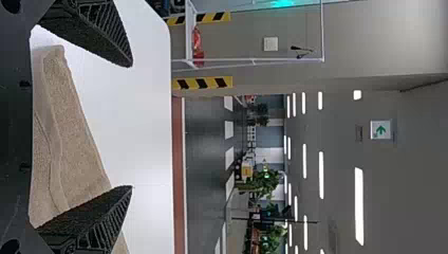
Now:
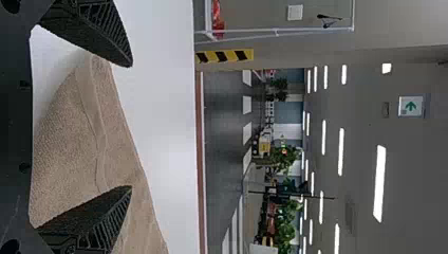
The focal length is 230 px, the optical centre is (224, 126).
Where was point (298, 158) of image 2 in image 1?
[281, 182]
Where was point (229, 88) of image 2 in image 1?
[211, 113]
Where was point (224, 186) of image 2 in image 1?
[206, 214]
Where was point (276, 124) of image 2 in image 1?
[258, 148]
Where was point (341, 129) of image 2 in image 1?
[320, 153]
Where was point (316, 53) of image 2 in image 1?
[291, 81]
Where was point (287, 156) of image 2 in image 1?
[270, 180]
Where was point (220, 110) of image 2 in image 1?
[202, 135]
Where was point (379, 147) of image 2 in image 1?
[356, 169]
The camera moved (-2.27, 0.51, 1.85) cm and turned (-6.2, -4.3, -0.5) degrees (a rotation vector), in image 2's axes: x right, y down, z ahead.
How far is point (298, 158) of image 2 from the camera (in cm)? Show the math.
Same point in image 1: (281, 182)
Lens distortion: small
Corrected for the turn = (281, 182) rotated by (6.2, 4.3, 0.5) degrees = (298, 158)
Disparity in x = 298 − 298 = 0 px, too small to triangulate
Depth ≈ 895.3 cm
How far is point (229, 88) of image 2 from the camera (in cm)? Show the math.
Same point in image 1: (211, 113)
Lens distortion: small
Corrected for the turn = (211, 113) rotated by (6.2, 4.3, 0.5) degrees = (228, 88)
Disparity in x = 228 − 229 = -1 px, too small to triangulate
Depth ≈ 509.9 cm
